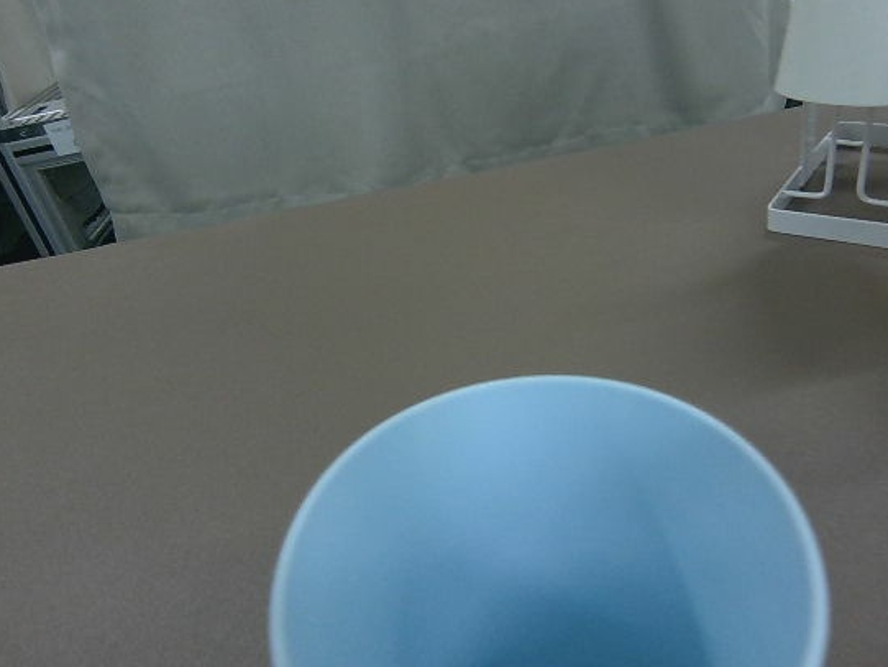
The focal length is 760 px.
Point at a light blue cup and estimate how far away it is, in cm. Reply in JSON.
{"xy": [527, 519], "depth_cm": 16.0}
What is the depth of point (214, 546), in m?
0.301
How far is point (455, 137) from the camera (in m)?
1.168
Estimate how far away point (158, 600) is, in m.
0.282
